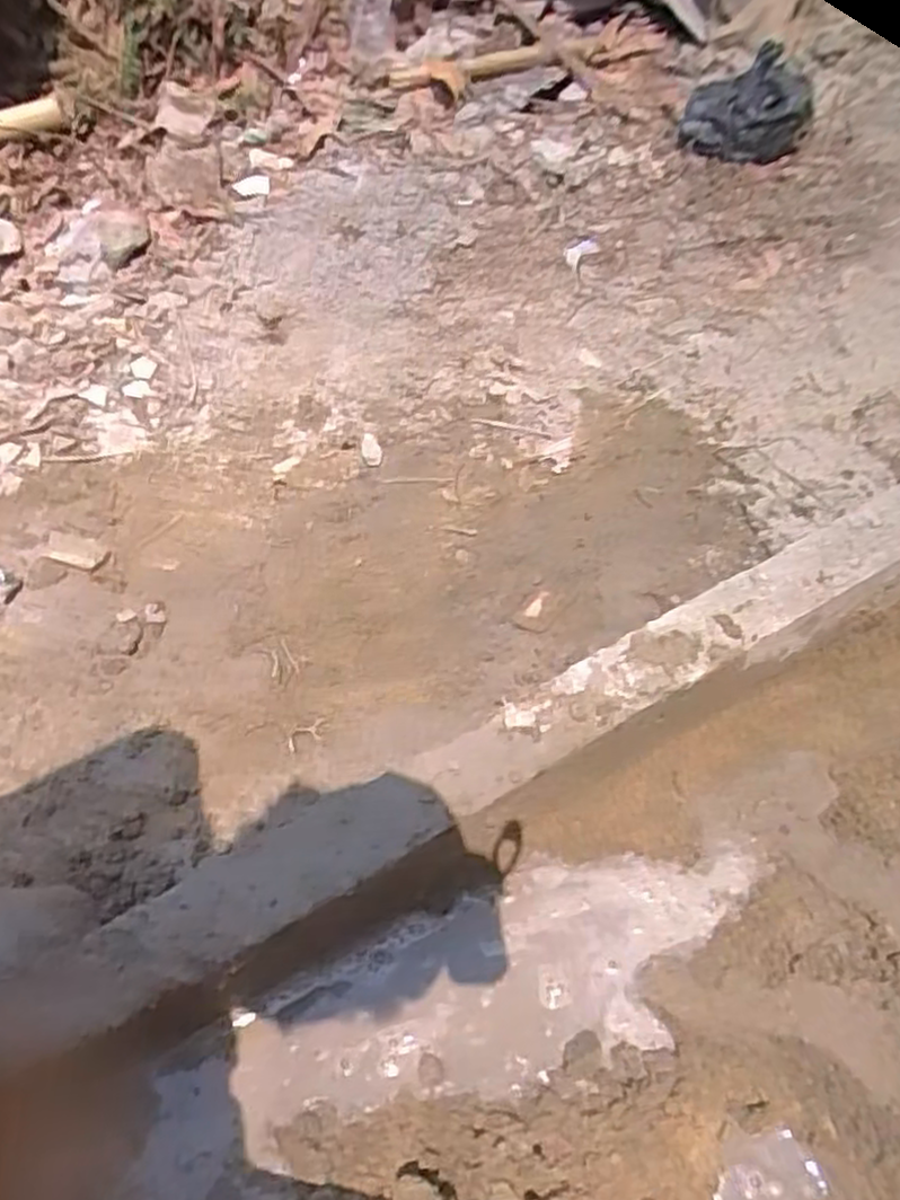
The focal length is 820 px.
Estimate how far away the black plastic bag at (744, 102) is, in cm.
145.0
